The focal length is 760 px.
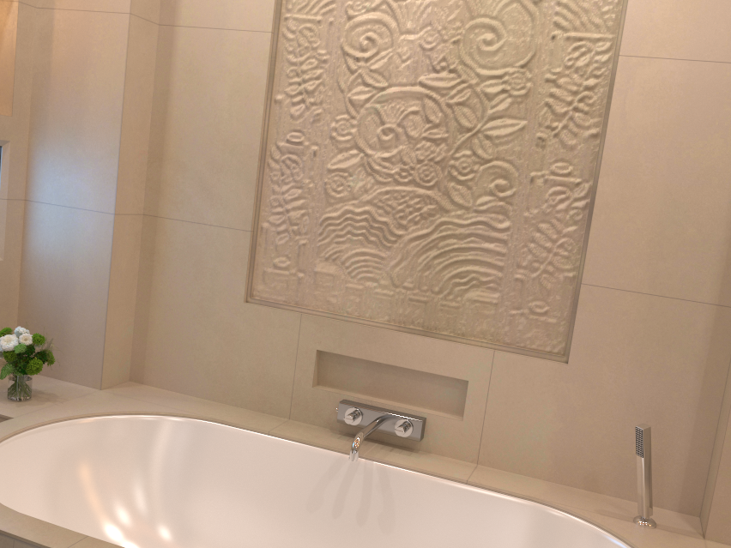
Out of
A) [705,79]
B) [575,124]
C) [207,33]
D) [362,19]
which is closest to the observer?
[705,79]

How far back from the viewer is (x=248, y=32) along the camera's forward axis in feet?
8.12

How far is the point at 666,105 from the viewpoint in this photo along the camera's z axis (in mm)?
2065

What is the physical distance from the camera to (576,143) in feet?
7.14

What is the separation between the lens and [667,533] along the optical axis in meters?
1.97

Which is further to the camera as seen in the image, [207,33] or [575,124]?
[207,33]

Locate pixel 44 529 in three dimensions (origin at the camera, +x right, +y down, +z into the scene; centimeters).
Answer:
(-68, 54, 161)

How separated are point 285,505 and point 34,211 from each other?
1321mm

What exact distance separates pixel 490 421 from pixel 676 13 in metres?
1.26

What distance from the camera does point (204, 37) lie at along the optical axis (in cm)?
253

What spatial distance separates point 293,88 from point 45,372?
4.29 ft

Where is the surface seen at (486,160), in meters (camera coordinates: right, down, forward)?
(0.36, -0.34, 2.27)

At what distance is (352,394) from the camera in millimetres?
2469

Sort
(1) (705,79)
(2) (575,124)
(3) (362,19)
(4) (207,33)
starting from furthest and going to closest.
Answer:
1. (4) (207,33)
2. (3) (362,19)
3. (2) (575,124)
4. (1) (705,79)

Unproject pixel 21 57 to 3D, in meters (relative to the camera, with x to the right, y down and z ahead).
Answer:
(-1.13, -0.71, 2.54)

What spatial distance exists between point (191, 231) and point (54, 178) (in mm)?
492

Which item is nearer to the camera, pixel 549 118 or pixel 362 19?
pixel 549 118

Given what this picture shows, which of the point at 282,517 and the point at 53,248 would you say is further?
the point at 53,248

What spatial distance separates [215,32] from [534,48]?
1.04 metres

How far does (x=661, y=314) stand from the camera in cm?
210

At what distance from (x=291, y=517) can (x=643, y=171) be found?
1.43 m

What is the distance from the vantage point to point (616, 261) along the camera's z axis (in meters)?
2.14

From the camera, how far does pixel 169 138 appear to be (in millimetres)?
2605
